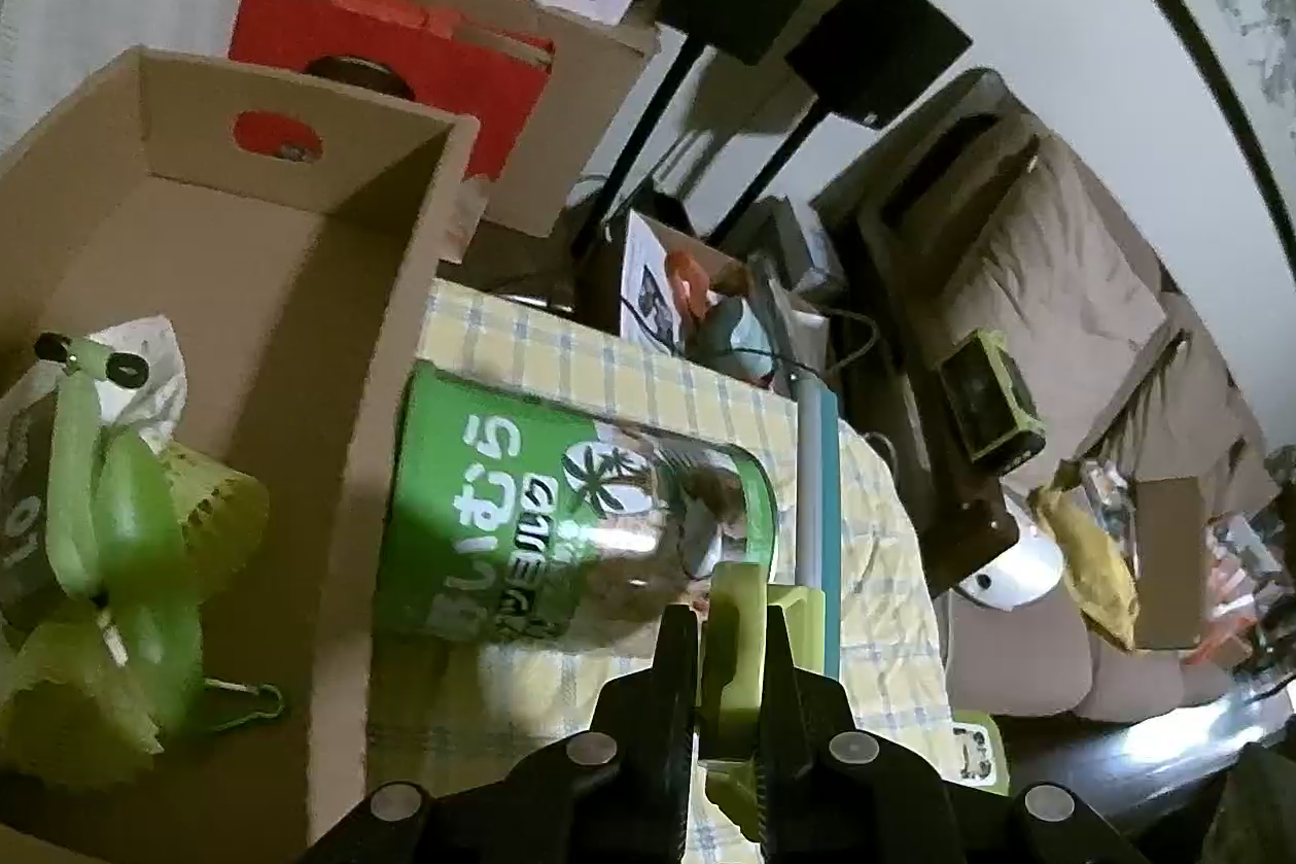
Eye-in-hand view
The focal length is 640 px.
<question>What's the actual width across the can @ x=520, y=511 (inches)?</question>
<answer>A grasp on the can @ x=520, y=511 requires a jaw opening of about 3.3 inches.</answer>
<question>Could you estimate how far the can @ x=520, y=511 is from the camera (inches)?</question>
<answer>The camera is separated from the can @ x=520, y=511 by 7.4 inches.</answer>
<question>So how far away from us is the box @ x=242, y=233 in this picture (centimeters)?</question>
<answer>In this image, the depth of the box @ x=242, y=233 is roughly 26.5 centimeters.</answer>
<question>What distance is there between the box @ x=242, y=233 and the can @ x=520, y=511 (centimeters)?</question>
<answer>The segment joining the box @ x=242, y=233 and the can @ x=520, y=511 has a length of 26.4 centimeters.</answer>
